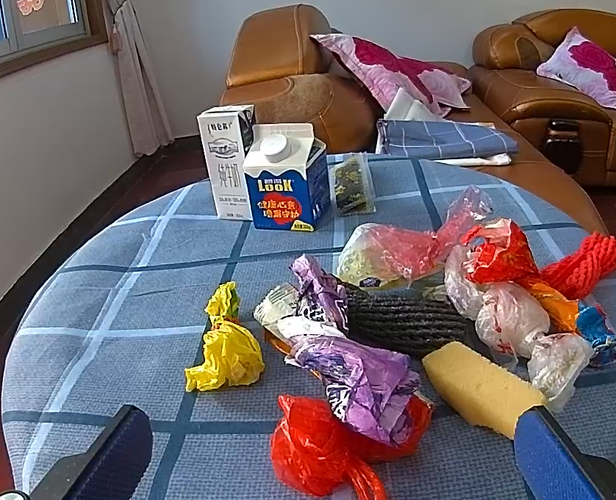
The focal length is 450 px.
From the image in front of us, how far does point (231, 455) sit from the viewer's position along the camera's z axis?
25.3 cm

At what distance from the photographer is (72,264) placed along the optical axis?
0.471 m

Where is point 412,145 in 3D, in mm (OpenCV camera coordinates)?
(284, -293, 1211)

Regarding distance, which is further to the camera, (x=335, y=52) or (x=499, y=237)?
(x=335, y=52)

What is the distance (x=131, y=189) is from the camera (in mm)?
2325

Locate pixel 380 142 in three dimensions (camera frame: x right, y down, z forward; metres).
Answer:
(0.205, -0.311, 1.273)

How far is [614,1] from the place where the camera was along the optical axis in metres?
2.071

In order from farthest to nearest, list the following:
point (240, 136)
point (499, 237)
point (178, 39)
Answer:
1. point (178, 39)
2. point (240, 136)
3. point (499, 237)

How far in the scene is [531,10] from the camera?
7.264 ft

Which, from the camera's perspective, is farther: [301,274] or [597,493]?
[301,274]

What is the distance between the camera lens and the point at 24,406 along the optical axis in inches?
11.38

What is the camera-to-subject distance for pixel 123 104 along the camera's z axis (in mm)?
2390

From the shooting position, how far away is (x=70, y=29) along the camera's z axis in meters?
1.947

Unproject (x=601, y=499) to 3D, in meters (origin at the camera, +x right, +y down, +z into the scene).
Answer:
(0.053, 0.045, 0.060)

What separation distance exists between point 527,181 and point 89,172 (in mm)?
1960

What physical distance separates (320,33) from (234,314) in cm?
149.1

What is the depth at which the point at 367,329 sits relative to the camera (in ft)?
1.052

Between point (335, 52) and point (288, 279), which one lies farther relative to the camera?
point (335, 52)

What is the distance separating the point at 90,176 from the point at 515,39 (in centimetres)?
231.5

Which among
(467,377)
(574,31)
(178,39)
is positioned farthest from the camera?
(178,39)

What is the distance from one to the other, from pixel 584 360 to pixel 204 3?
9.023ft

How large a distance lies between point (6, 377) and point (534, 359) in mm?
410

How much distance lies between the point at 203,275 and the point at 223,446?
207 millimetres
